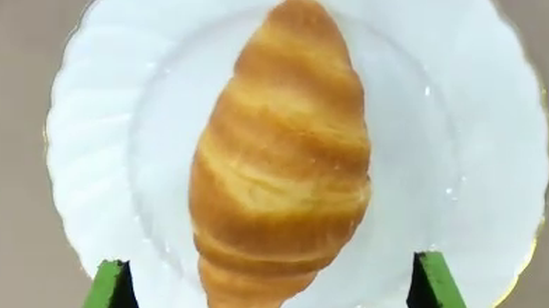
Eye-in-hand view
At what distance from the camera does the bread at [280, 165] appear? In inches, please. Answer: 6.7 inches
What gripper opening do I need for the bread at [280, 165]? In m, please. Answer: 0.065 meters
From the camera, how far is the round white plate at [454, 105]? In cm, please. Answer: 18.7 centimeters
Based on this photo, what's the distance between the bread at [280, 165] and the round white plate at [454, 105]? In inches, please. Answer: 3.0 inches
